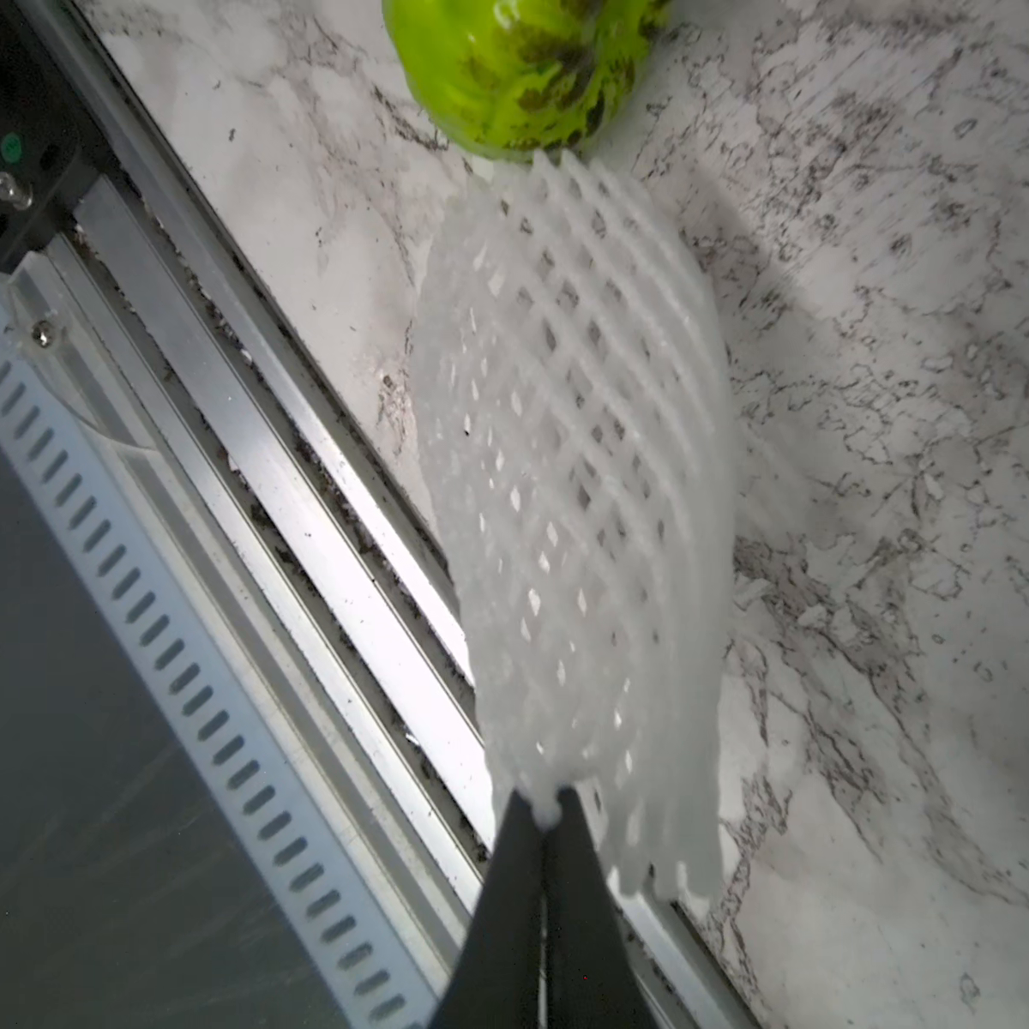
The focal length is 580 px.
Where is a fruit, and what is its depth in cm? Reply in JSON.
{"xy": [520, 69], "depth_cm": 13.4}
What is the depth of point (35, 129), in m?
0.221
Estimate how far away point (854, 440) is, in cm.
16.7
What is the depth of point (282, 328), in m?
0.220
